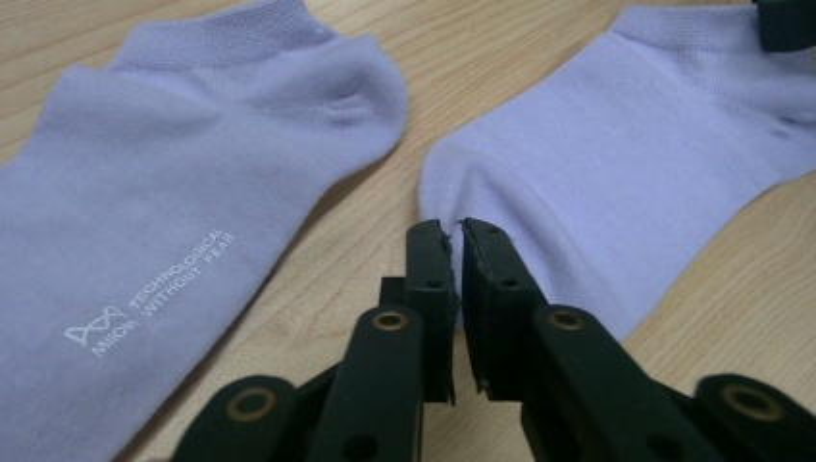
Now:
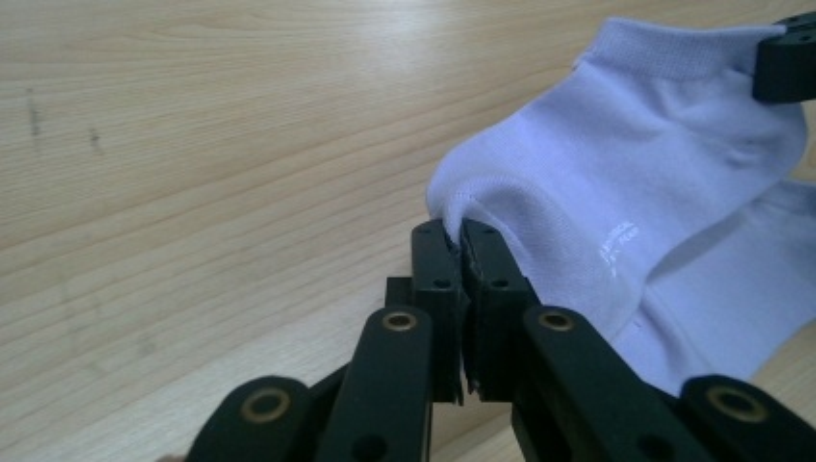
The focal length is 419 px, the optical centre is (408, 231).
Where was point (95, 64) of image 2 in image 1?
out of view
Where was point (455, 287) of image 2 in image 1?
on the gripper
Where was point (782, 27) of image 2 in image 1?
moved
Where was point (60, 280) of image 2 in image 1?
out of view
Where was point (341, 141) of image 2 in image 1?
[70, 42]
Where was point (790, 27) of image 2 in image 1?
moved
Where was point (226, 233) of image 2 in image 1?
out of view
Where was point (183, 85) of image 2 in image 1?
out of view
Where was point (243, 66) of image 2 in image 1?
out of view
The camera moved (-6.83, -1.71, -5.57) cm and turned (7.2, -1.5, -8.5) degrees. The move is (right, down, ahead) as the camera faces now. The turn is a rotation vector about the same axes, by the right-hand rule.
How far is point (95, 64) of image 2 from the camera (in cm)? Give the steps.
Same point in image 1: out of view, so can't triangulate
Estimated depth ≈ 20.3 cm
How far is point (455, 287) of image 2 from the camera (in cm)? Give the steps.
Same point in image 1: it moves with the camera, so can't triangulate
Estimated depth ≈ 7.9 cm
